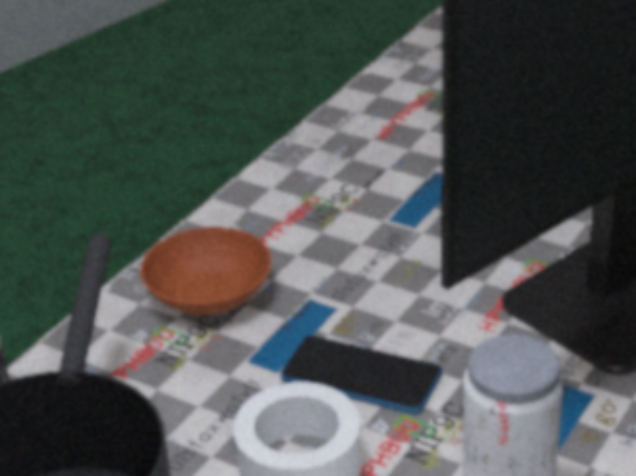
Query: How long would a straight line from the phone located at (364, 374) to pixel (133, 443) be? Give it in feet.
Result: 0.8
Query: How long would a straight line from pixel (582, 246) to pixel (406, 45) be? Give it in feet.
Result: 1.8
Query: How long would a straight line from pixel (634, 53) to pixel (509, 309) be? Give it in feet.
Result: 1.0
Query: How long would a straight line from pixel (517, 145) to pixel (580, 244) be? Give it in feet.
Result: 1.2
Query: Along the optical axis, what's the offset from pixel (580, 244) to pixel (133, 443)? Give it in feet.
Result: -1.0
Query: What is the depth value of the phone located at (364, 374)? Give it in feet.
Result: 4.2
